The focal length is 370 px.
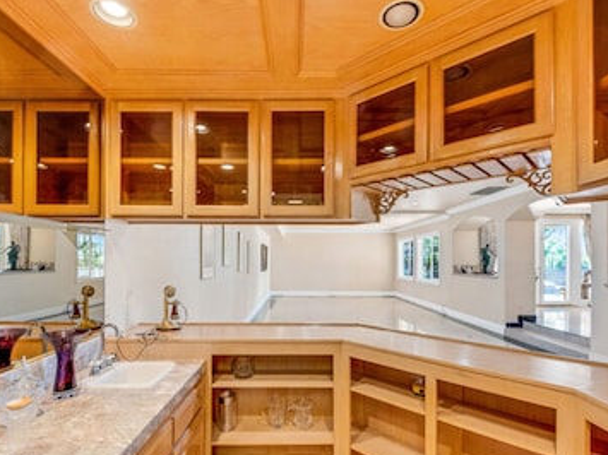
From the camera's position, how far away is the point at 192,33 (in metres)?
1.72

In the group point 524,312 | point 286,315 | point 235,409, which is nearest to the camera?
point 235,409

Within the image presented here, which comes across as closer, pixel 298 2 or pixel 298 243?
pixel 298 2

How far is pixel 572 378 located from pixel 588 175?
810 millimetres

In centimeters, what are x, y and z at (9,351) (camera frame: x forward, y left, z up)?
(148, 126, -53)

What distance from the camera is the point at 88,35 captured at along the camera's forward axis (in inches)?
67.7

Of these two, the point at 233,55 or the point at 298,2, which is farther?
the point at 233,55

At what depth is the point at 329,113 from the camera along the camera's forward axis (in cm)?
217

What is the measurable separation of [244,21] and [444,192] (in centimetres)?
441

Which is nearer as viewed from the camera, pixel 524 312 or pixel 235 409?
pixel 235 409

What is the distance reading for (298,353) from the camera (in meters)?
2.16

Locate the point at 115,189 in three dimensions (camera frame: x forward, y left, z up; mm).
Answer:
(2106, 1096, 207)

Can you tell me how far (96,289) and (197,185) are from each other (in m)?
0.91

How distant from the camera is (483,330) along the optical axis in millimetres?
6684

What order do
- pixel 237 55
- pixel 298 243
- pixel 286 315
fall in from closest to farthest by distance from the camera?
pixel 237 55 < pixel 286 315 < pixel 298 243

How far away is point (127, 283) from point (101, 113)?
1.08m

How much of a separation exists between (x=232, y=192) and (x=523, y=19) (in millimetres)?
1561

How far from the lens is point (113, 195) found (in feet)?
6.90

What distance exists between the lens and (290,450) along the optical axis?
229 cm

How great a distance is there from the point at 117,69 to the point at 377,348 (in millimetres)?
2063

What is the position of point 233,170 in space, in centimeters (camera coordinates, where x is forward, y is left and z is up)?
(217, 42, 32)

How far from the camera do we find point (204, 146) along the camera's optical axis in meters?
2.17

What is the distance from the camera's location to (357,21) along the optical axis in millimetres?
1657
